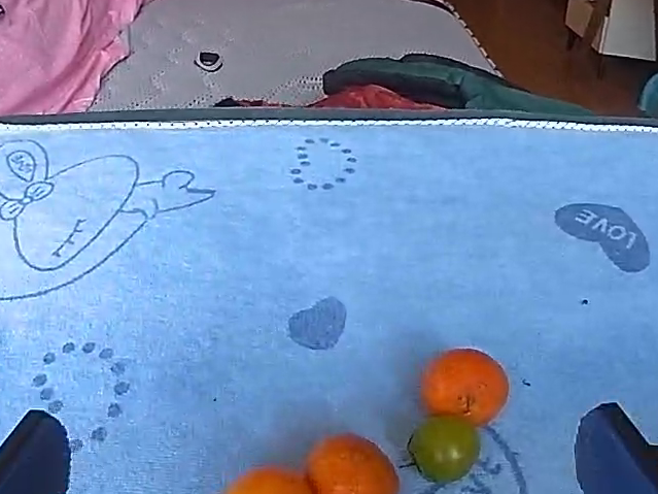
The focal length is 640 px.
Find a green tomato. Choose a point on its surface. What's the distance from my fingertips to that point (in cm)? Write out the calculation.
Where the fingertips would meet: pixel (321, 397), depth: about 13.1 cm
Green tomato: pixel (445, 447), depth: about 25.5 cm
Forward = object depth - fingertip depth = 25.5 - 13.1 = 12.4 cm
Right of the fingertips: about 5.2 cm
Down from the fingertips: about 5.6 cm
Distance = sqrt(forward^2 + right^2 + down^2) = sqrt(12.4^2 + 5.2^2 + 5.6^2) = 14.6 cm
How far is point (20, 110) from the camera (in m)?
1.147
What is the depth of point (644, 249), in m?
0.396
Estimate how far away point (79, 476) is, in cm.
25.3
